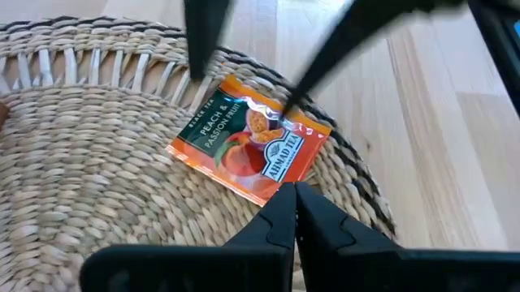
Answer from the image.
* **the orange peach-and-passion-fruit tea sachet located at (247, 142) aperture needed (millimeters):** 80
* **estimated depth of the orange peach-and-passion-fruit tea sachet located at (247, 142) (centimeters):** 16.3
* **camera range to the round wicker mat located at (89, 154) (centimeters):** 15.6
